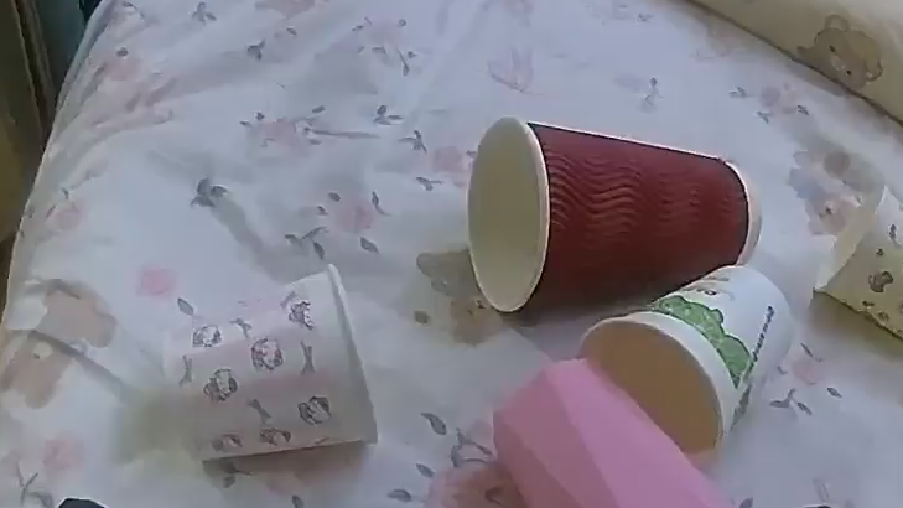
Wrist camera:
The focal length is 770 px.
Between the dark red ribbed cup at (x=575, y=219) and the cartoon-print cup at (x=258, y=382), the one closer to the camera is the cartoon-print cup.
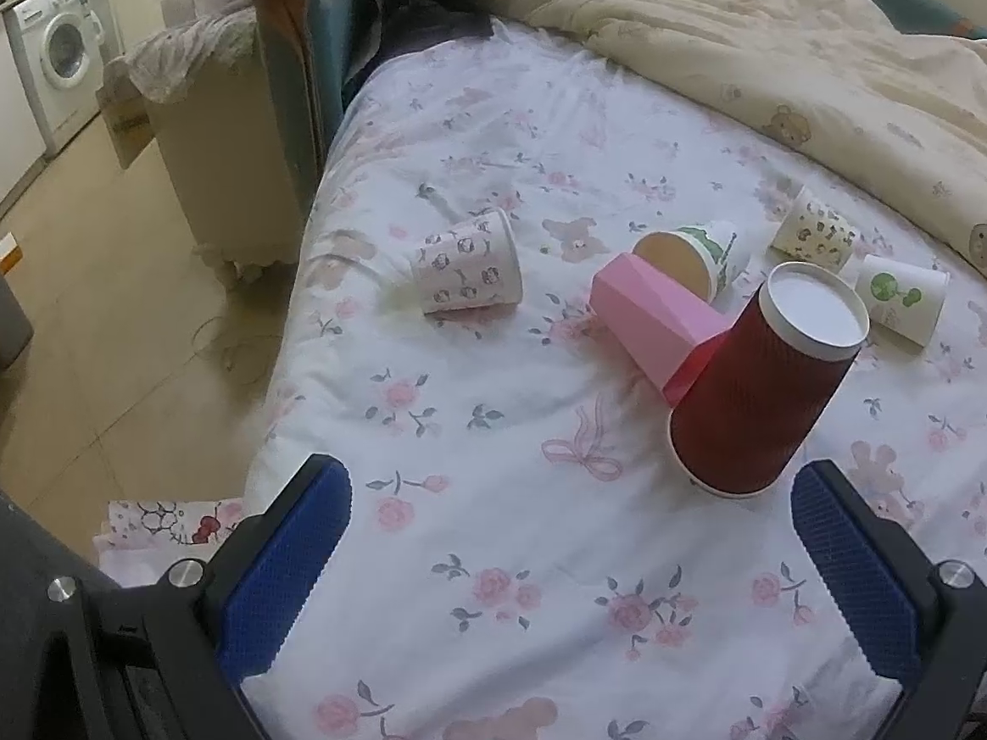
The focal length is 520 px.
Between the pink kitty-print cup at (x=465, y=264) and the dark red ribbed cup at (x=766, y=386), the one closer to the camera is the dark red ribbed cup.
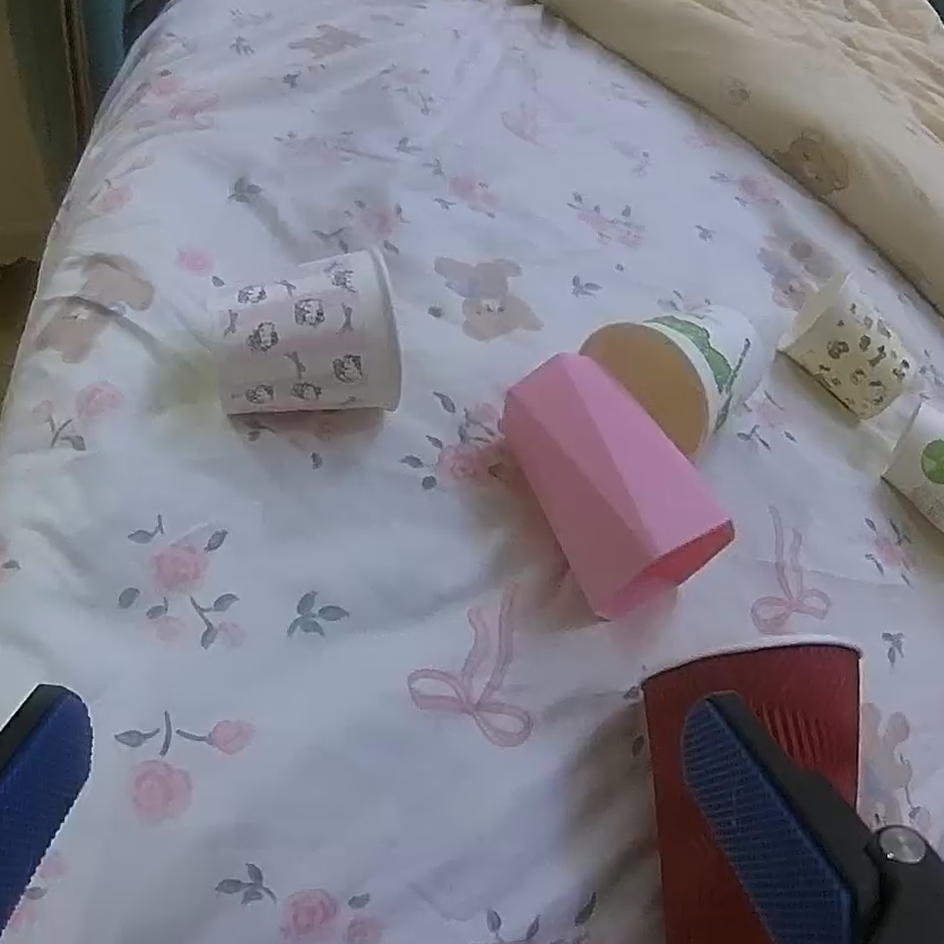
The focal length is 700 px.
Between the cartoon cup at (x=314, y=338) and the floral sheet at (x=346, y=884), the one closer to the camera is the floral sheet.
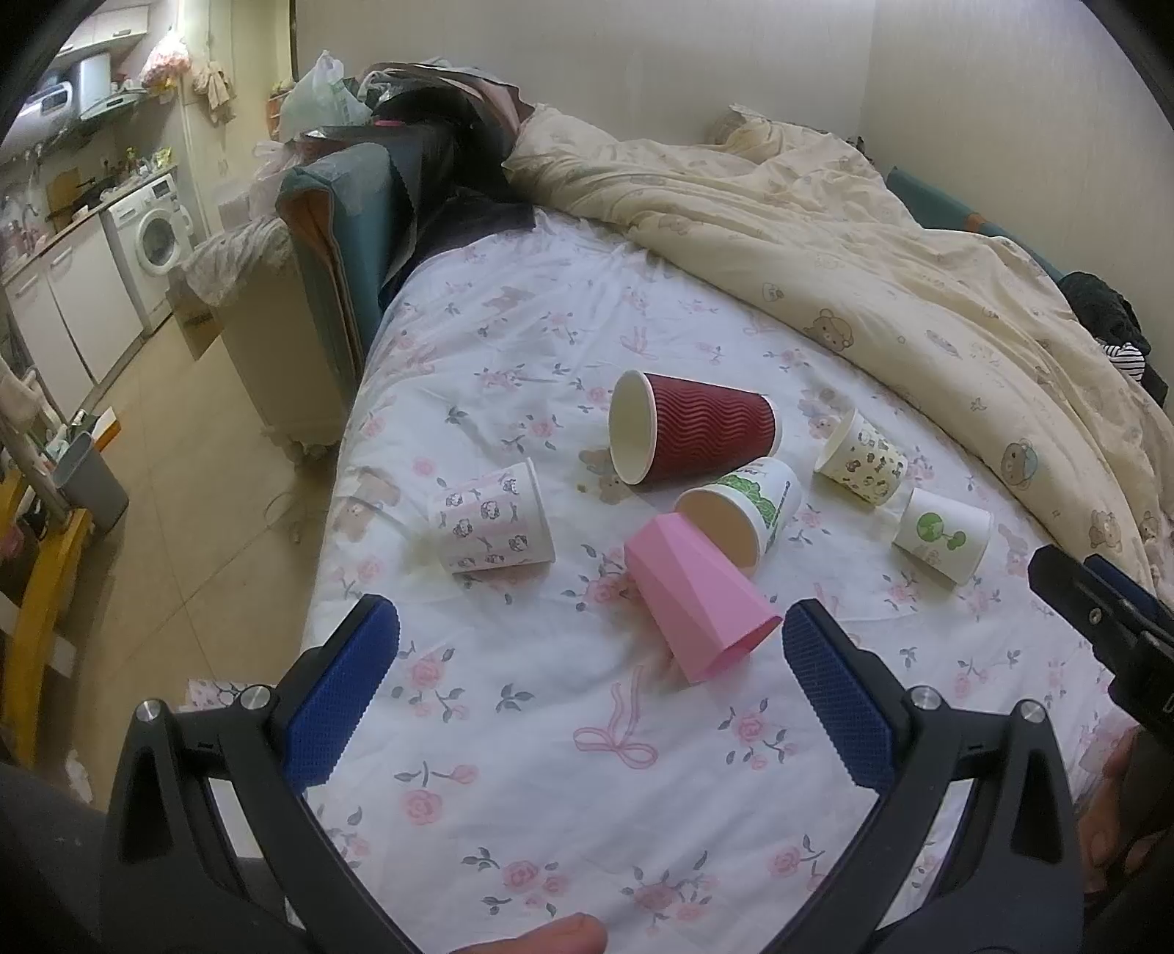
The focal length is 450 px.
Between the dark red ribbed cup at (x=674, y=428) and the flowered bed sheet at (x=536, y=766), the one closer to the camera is the flowered bed sheet.
